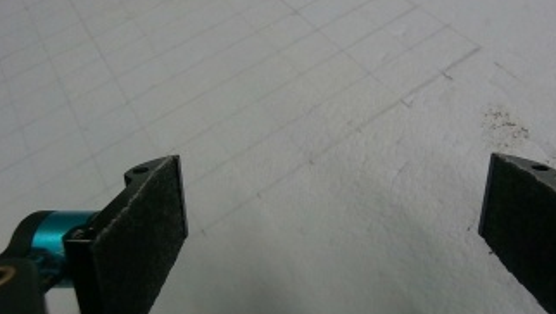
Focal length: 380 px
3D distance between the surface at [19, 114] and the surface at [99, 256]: 157mm
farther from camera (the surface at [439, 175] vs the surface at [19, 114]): the surface at [19, 114]
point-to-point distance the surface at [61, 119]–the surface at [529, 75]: 208mm
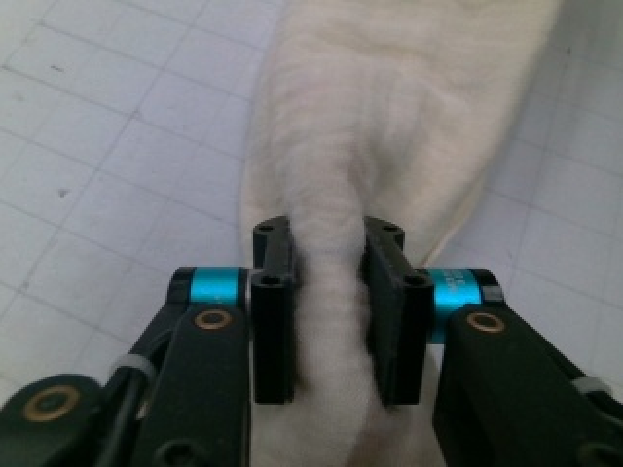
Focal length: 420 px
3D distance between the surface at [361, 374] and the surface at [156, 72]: 111mm
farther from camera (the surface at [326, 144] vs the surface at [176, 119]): the surface at [176, 119]
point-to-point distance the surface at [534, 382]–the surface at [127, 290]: 94mm
